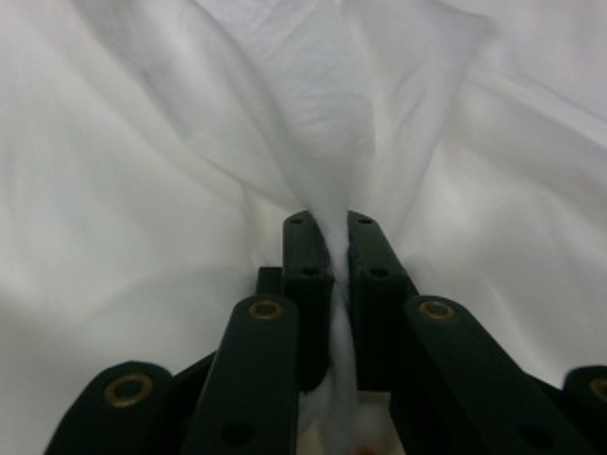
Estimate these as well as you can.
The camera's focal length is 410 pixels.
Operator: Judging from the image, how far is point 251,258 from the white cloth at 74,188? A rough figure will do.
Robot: 78 millimetres
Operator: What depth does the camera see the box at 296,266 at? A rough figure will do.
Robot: I'd need a view that shows the box, and this one doesn't.
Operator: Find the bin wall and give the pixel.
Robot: I can't see the bin wall here.
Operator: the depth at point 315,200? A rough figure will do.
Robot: 163 millimetres
